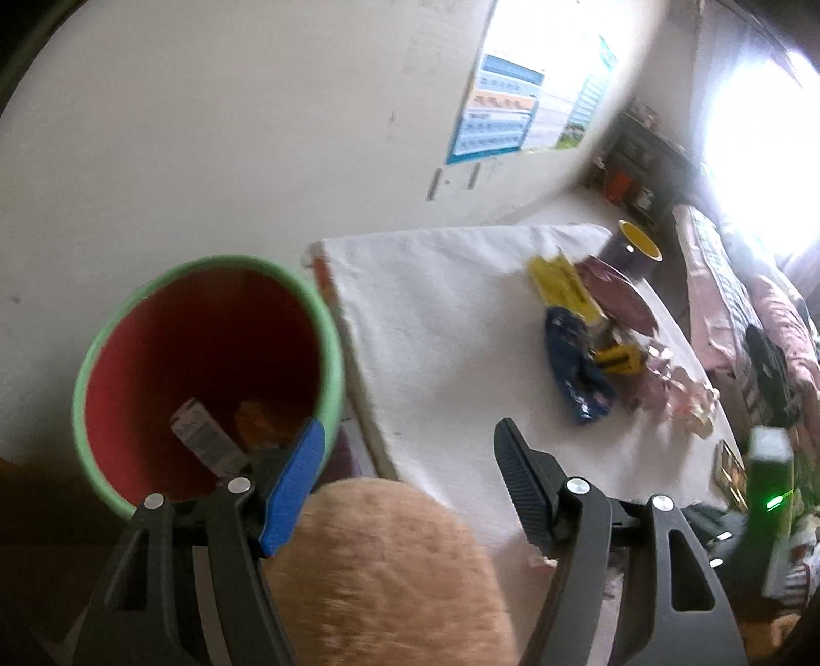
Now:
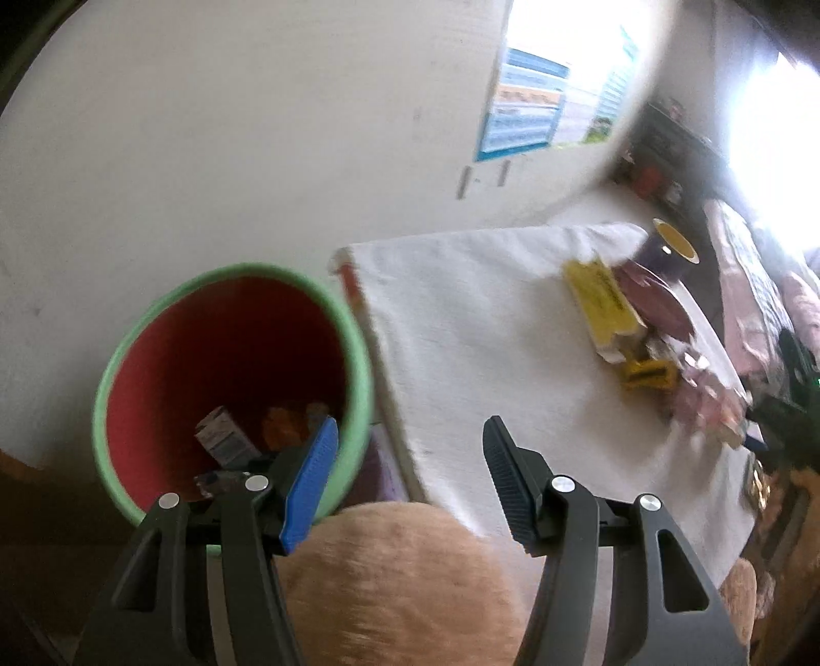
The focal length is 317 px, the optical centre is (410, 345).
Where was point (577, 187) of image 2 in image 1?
[547, 191]
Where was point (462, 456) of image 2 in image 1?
[431, 438]
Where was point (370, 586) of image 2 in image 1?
[347, 551]
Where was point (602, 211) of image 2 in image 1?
[571, 215]
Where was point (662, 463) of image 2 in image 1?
[630, 449]
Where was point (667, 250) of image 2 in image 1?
[630, 248]
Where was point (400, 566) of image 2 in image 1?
[374, 532]
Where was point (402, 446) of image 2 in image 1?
[372, 428]
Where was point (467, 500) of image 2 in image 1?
[437, 481]
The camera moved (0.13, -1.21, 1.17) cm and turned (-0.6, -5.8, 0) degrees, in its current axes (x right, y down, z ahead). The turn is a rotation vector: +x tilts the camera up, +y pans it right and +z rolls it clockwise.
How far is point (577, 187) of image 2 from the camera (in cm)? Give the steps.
Same point in image 1: (547, 191)
Lens distortion: too large to triangulate
Depth by eye ~ 124.0 cm
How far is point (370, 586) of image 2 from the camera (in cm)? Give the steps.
Same point in image 1: (347, 551)
Lens distortion: too large to triangulate
Depth by eye ~ 9.2 cm
